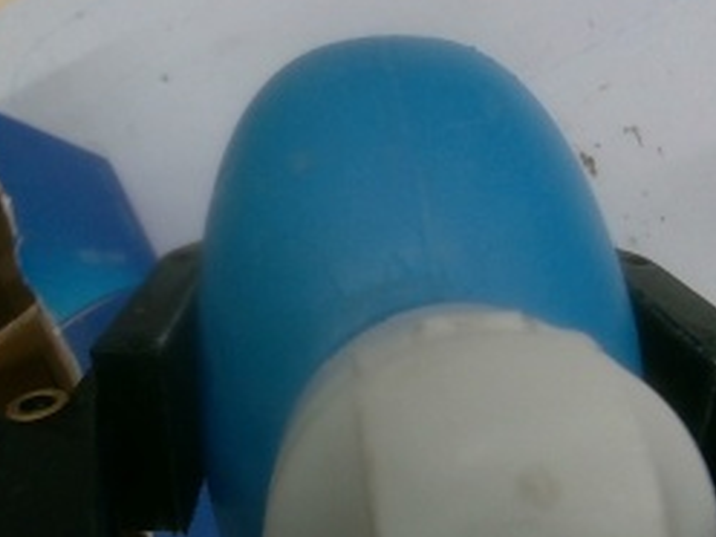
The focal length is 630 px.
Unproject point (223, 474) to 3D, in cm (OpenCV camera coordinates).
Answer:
(-1.7, 2.6, 8.0)

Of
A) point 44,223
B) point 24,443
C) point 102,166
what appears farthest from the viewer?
point 102,166

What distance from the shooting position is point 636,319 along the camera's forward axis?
89 mm

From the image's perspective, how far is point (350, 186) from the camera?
79 millimetres

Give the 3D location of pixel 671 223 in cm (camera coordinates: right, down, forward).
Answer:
(19.0, -2.7, 38.5)

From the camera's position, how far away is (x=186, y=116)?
390 mm

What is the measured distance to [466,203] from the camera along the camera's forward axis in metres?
0.078

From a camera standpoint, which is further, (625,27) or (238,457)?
(625,27)

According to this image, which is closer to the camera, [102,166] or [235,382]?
[235,382]

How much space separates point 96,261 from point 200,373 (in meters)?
0.237

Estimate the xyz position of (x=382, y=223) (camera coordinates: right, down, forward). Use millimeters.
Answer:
(3, -5, 76)

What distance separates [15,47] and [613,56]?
1.232ft

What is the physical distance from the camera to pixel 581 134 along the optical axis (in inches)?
15.17

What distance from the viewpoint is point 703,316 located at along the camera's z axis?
0.085 metres

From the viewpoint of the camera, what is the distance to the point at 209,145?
39.0 centimetres

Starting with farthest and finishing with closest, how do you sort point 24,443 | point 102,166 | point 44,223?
point 102,166 > point 44,223 > point 24,443

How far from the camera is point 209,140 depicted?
39.0 cm

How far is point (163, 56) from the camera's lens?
15.36 inches

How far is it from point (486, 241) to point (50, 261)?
0.738 ft

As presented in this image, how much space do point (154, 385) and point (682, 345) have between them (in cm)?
6.6

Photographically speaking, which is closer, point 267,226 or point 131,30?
point 267,226

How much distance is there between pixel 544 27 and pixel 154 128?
250mm
